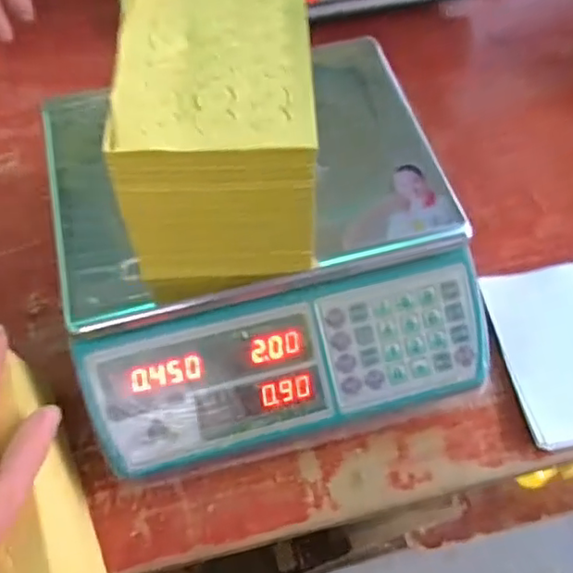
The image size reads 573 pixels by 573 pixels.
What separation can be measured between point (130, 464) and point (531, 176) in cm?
45.4

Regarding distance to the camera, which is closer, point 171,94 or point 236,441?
point 171,94

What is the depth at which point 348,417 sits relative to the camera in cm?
43.8

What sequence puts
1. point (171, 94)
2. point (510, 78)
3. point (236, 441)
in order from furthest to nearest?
point (510, 78), point (236, 441), point (171, 94)

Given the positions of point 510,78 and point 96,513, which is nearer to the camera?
point 96,513

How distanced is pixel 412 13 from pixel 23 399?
23.21 inches

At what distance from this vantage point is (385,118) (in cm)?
49.2

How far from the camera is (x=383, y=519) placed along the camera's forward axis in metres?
0.898

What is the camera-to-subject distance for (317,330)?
1.444ft

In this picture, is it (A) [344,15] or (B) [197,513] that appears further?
(A) [344,15]

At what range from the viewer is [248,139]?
339mm

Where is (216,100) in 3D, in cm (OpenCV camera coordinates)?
(-4.1, -10.8, 35.5)

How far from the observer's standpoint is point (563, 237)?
1.818ft

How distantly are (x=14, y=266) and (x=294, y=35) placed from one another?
338 mm

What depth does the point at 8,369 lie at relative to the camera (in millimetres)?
409

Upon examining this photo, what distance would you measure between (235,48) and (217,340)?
0.641 ft

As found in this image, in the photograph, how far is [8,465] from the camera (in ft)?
1.173

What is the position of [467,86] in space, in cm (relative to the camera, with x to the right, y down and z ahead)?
(19.3, -21.4, 64.6)

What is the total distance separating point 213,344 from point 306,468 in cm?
12.2

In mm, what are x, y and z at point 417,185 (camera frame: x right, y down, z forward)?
(101, -77, 462)

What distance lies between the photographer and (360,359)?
1.454 ft

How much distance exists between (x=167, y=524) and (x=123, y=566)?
3.9 centimetres

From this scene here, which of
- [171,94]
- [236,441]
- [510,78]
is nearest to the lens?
[171,94]
